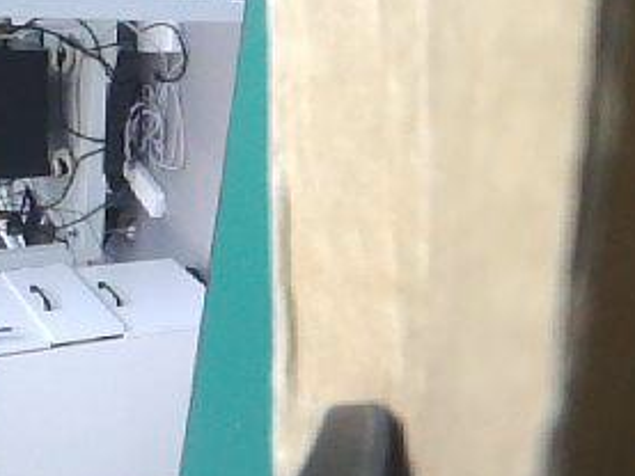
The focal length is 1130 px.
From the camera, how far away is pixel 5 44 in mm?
2556

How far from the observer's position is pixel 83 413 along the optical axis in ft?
6.972

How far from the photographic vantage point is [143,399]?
7.130 ft

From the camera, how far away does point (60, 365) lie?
2071 millimetres

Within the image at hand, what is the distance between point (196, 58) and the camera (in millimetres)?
2300

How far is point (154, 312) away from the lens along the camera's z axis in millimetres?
2214

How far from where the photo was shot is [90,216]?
2620 millimetres

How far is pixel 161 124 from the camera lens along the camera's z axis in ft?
8.071

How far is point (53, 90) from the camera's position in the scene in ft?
8.628
